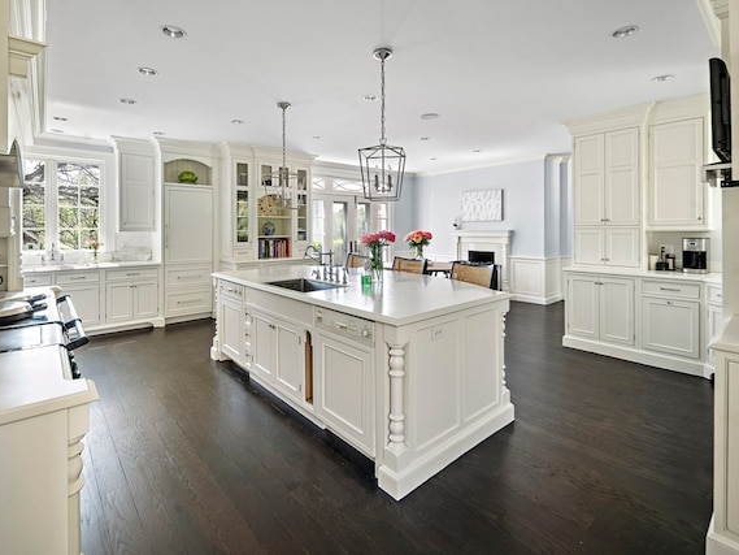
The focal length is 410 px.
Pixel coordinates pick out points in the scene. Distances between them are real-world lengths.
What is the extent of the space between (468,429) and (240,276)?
8.10 ft

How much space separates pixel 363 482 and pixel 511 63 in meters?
3.21

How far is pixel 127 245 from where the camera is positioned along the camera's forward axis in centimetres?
611

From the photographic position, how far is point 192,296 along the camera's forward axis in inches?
245

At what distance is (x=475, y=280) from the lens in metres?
3.51

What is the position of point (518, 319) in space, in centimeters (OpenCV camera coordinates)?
(223, 62, 622)

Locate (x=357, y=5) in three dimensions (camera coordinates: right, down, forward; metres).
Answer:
(-0.07, -1.61, 2.47)

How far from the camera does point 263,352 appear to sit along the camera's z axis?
11.0 feet

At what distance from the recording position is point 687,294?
153 inches

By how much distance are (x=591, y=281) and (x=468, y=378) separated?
281 centimetres

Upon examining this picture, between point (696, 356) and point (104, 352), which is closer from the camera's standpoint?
point (696, 356)

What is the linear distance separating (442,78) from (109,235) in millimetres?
5128

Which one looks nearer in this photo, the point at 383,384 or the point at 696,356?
the point at 383,384

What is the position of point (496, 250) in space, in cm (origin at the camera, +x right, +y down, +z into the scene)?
(246, -53, 804)

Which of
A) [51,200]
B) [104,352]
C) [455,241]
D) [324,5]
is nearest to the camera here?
[324,5]

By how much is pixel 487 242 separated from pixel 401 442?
21.6 ft

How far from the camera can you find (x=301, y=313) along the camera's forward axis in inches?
109

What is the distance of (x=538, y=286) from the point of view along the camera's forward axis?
24.7 feet

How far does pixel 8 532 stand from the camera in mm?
1140

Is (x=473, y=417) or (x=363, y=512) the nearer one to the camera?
(x=363, y=512)

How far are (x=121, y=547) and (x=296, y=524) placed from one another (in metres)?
0.73

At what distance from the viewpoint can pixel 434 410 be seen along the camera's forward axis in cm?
229

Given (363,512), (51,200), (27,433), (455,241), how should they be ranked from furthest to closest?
(455,241) > (51,200) > (363,512) > (27,433)
